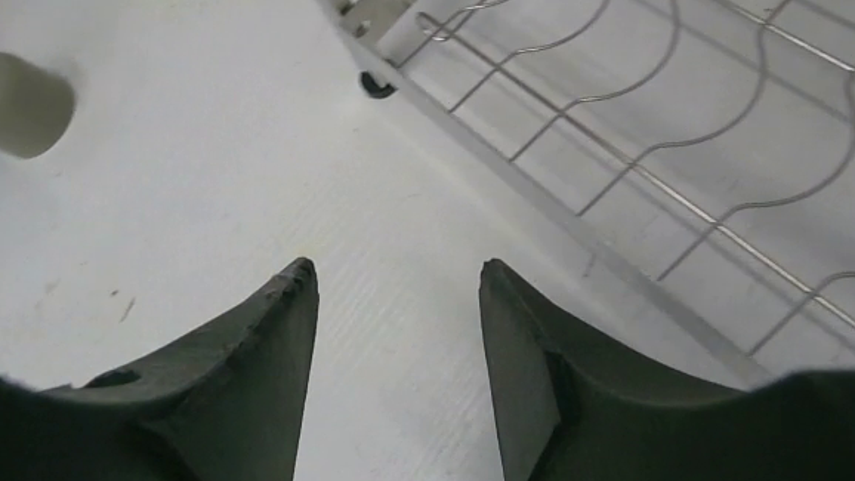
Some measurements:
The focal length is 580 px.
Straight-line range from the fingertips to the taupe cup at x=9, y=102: 35.6 centimetres.
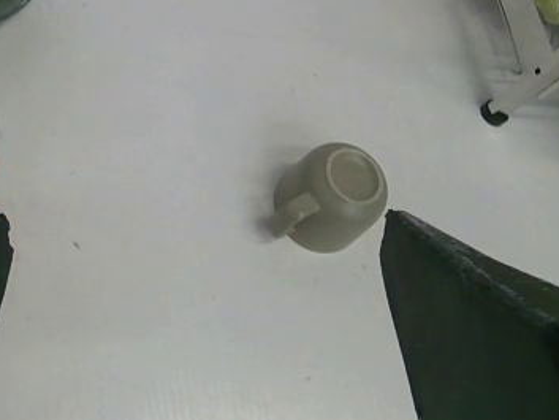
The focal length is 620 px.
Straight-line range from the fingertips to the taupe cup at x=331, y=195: 24.6 centimetres.
